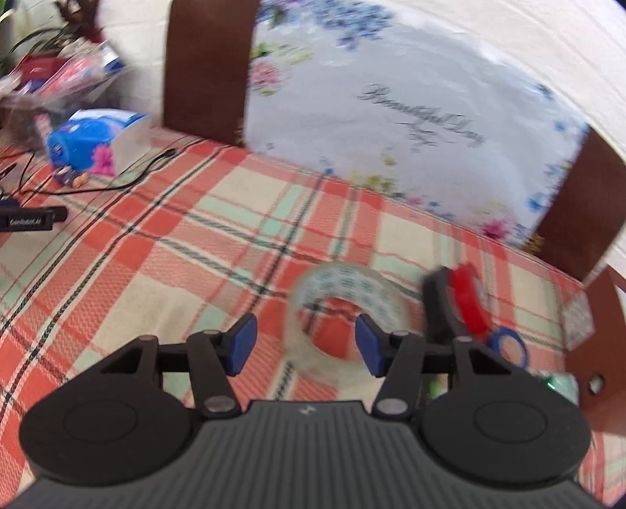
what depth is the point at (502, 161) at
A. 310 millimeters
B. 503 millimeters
A
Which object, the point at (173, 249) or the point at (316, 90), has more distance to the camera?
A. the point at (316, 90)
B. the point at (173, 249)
A
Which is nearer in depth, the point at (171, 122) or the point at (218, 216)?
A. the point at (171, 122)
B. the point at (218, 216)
B
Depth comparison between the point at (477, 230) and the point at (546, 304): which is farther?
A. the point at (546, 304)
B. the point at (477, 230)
B
